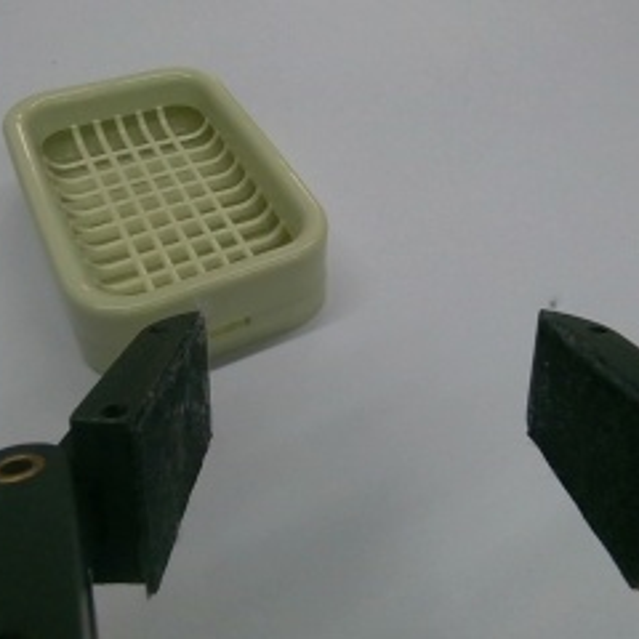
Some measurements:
The span of the pale green soap dish from edge to edge is 82mm.
The estimated depth of the pale green soap dish from the camera is 204mm.
